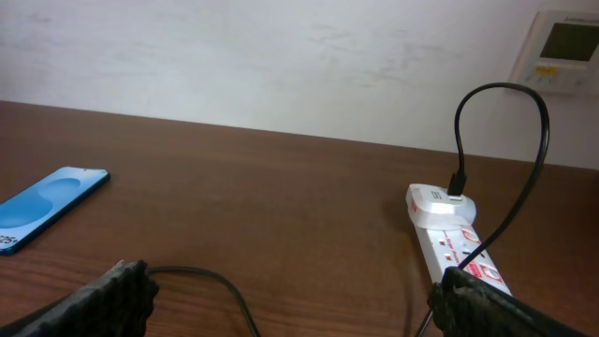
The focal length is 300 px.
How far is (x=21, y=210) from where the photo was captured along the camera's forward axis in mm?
348

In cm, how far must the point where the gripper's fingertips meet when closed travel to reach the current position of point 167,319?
21.9

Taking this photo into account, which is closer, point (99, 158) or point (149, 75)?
point (99, 158)

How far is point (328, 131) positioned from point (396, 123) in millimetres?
135

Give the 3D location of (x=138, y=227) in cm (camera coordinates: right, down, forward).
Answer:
(-18.4, 6.9, 35.3)

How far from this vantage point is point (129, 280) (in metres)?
0.08

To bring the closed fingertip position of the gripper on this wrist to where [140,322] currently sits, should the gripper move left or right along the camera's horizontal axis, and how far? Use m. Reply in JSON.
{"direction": "left", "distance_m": 0.045}

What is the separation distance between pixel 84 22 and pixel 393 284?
0.69m

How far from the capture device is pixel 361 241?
36.5 cm

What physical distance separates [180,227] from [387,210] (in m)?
0.28

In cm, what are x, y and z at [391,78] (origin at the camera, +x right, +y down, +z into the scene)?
(17.7, -16.7, 56.5)

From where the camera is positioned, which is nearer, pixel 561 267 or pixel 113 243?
pixel 113 243

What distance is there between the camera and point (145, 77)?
60.7 centimetres

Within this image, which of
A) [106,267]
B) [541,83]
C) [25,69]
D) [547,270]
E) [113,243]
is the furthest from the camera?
[25,69]

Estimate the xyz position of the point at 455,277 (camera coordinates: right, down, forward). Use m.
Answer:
(0.046, 0.032, 0.087)

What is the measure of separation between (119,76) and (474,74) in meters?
0.69

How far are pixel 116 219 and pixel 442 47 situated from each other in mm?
573

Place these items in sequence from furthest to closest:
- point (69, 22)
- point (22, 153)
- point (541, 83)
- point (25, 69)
point (25, 69) > point (69, 22) > point (541, 83) > point (22, 153)

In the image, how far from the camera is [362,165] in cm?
54.1

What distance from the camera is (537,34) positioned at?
499 millimetres

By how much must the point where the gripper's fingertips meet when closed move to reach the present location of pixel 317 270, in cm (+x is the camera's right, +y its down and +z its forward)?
(2.2, 7.3, 22.6)

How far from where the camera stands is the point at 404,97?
580 mm

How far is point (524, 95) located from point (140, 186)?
674 mm

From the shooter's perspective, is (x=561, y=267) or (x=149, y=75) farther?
(x=149, y=75)

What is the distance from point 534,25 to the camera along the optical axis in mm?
498

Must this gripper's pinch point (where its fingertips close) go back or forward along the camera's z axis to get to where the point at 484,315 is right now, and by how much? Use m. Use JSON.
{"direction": "back", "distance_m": 0.022}

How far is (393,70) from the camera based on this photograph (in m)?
0.56
